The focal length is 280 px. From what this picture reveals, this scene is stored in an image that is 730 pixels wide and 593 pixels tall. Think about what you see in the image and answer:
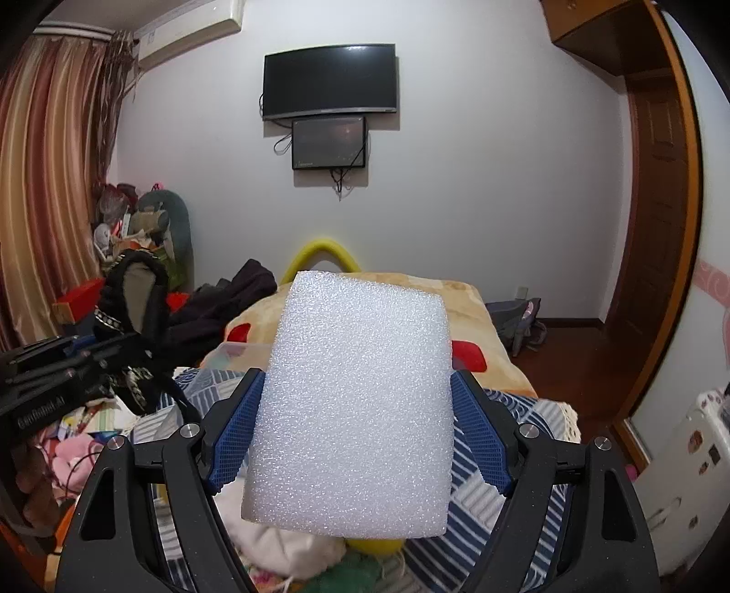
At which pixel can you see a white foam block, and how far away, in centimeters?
(354, 411), 10.0 centimeters

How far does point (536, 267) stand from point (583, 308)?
2.062 ft

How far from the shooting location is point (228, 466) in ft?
0.228

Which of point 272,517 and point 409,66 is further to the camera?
point 409,66

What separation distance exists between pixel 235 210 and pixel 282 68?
0.917 m

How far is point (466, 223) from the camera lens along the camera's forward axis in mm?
1497

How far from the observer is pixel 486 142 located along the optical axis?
127.8 centimetres

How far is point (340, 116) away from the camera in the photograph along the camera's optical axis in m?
1.243

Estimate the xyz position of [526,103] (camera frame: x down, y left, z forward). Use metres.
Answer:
(-1.180, -1.001, 1.127)

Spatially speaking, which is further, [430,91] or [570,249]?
[570,249]

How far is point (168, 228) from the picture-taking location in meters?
1.443

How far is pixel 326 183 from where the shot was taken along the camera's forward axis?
146.2 cm

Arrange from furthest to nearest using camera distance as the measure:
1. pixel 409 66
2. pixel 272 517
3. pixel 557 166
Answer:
pixel 557 166 > pixel 409 66 > pixel 272 517

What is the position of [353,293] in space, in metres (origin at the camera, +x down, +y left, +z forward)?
(-0.004, 0.002, 0.130)

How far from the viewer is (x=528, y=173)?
131.6 cm

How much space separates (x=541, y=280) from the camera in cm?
159.6

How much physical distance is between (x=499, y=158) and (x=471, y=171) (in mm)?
200

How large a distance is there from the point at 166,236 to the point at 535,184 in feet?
7.505
